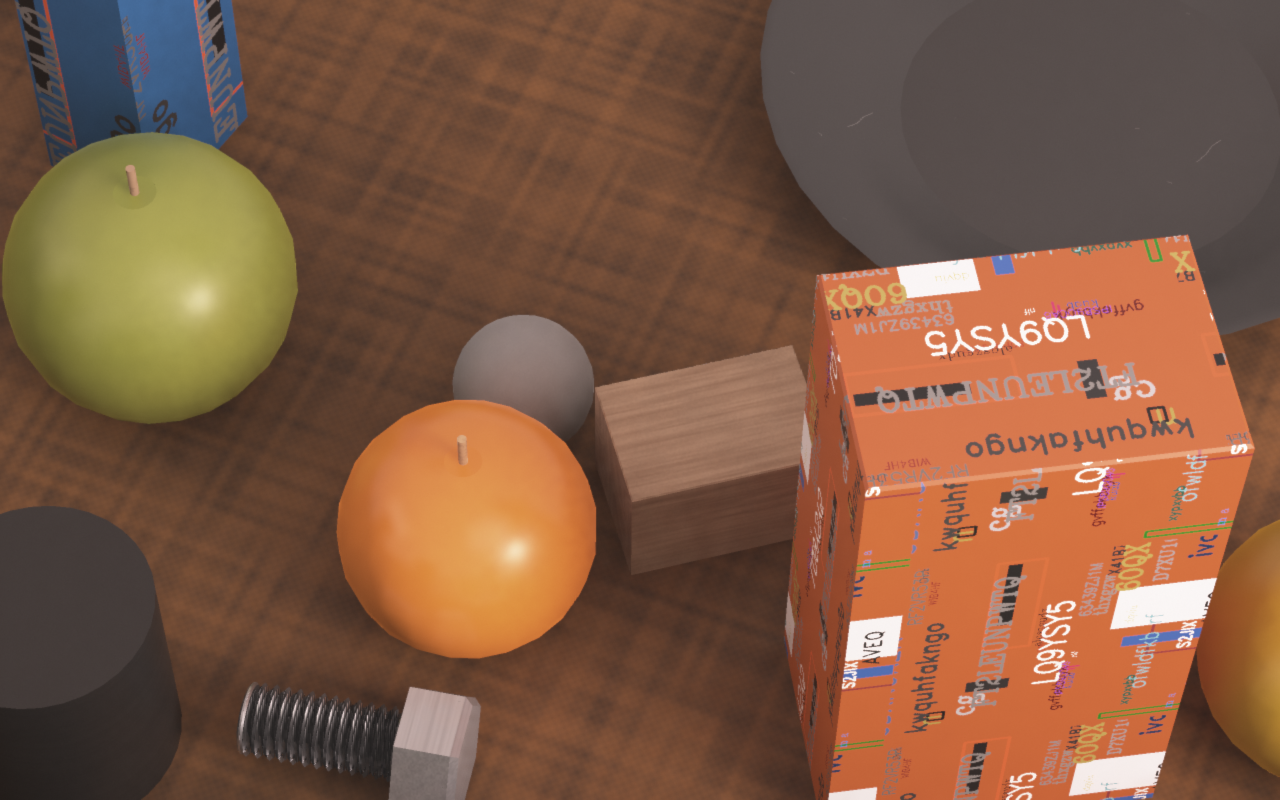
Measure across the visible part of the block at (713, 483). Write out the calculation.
Physical size ≈ 5.3 cm
Opposite edges: (688, 367), (728, 552)
Size in the image = √((728 − 688)² + (552 − 367)²) = 189 px
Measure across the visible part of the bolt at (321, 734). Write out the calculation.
Physical size ≈ 6.2 cm
Opposite edges: (237, 726), (475, 750)
Size in the image = √((475 − 237)² + (750 − 726)²) = 239 px
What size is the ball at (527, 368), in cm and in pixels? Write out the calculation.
Physical size ≈ 3.8 cm
Opposite edges: (465, 345), (593, 394)
Size in the image = √((593 − 465)² + (394 − 345)²) = 137 px
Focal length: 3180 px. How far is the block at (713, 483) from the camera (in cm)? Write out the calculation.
Distance from the camera = focal length × physical size ÷ size in the image = 3180 × 5.3 ÷ 189 = 89.2 cm
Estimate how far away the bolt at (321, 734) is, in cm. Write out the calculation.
Distance from the camera = focal length × physical size ÷ size in the image = 3180 × 6.2 ÷ 239 = 82.5 cm
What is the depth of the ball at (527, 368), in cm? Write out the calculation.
Distance from the camera = focal length × physical size ÷ size in the image = 3180 × 3.8 ÷ 137 = 88.2 cm
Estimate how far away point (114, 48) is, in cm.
89.5
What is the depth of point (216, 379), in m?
0.873
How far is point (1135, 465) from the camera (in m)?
0.709
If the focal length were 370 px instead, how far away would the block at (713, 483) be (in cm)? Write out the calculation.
Distance from the camera = focal length × physical size ÷ size in the image = 370 × 5.3 ÷ 189 = 10.4 cm
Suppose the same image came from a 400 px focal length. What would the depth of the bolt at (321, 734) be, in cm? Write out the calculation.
Distance from the camera = focal length × physical size ÷ size in the image = 400 × 6.2 ÷ 239 = 10.4 cm
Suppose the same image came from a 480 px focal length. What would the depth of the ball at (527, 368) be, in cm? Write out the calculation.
Distance from the camera = focal length × physical size ÷ size in the image = 480 × 3.8 ÷ 137 = 13.3 cm
